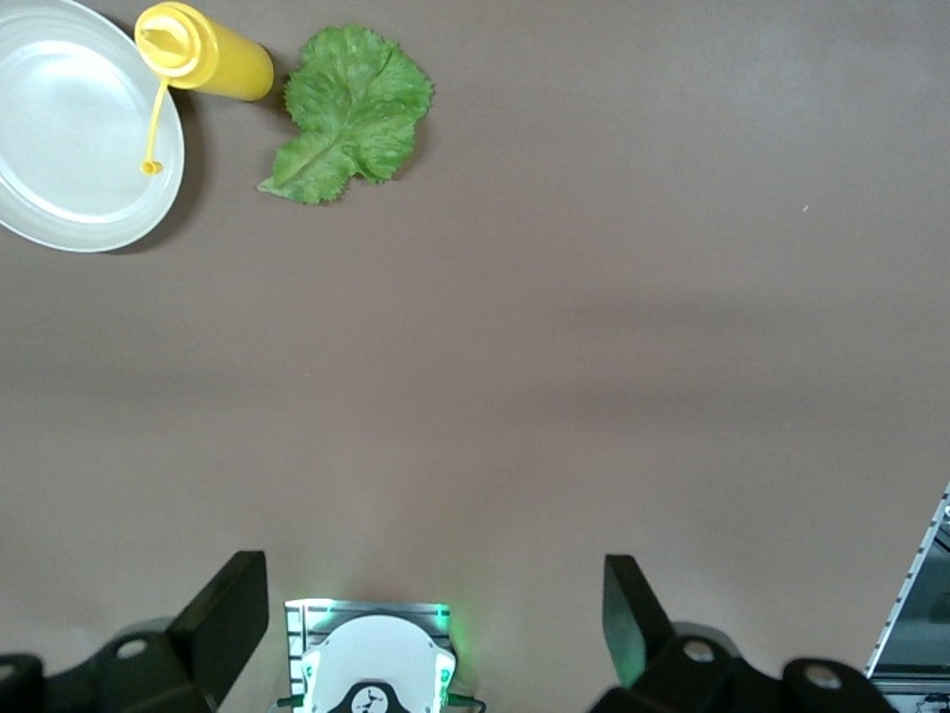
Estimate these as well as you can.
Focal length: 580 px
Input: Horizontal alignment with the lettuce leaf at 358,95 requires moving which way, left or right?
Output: I'm going with left.
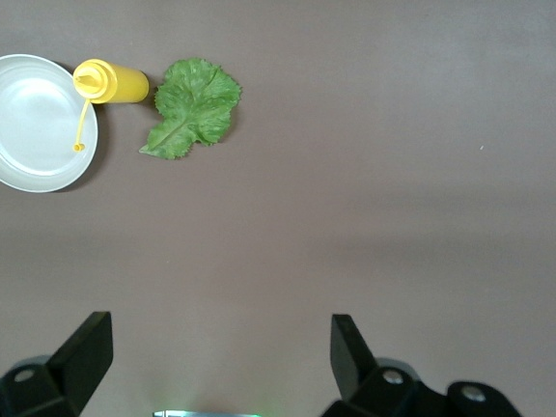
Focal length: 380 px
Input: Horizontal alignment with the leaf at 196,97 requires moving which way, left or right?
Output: I'm going with left.
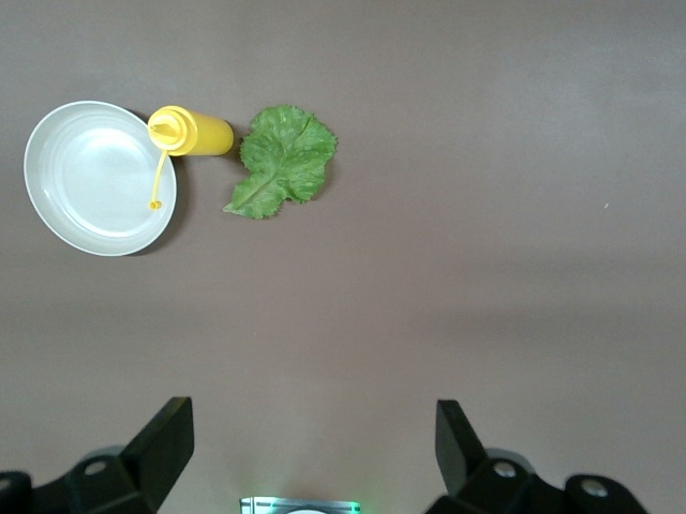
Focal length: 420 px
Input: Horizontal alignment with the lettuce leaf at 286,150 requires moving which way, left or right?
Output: I'm going with left.
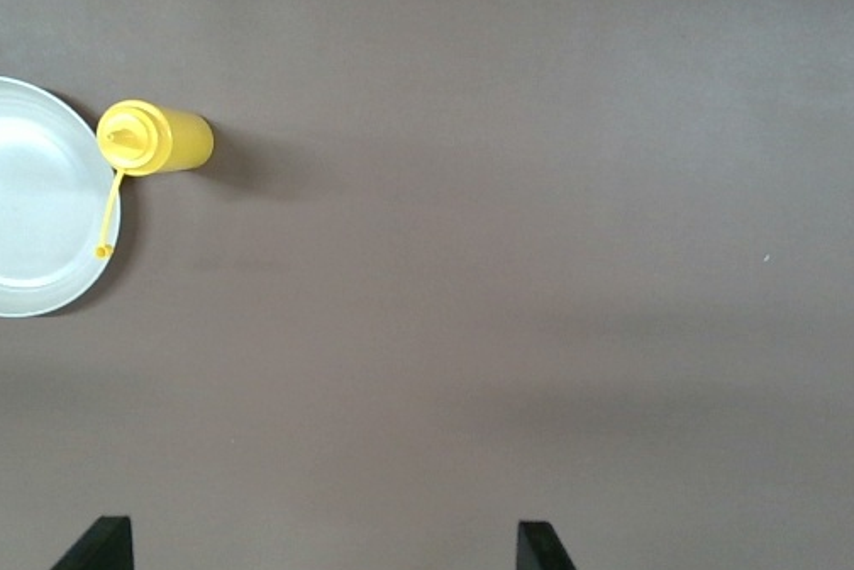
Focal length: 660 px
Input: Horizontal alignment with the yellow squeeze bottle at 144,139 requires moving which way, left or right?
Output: I'm going with left.
